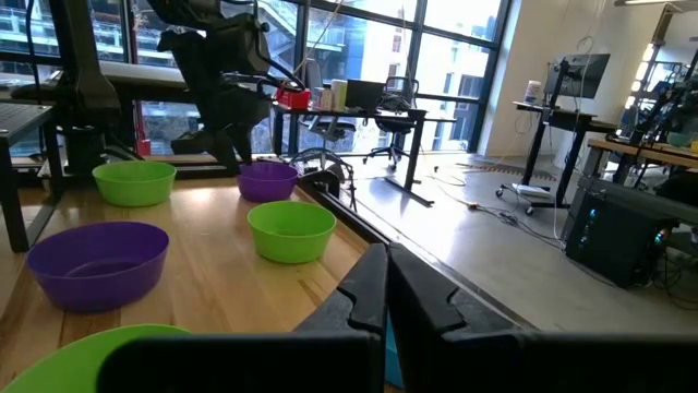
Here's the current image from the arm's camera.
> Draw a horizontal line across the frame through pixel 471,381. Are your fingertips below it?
No.
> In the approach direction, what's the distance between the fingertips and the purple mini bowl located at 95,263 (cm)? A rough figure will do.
~24 cm.
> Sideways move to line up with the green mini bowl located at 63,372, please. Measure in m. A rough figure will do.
0.20 m to the left.
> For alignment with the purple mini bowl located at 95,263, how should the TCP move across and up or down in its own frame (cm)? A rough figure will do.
30 cm to the left / 15 cm down.
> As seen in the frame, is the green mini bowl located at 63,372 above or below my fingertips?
Below.
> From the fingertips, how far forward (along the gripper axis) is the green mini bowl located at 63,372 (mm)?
~76 mm.
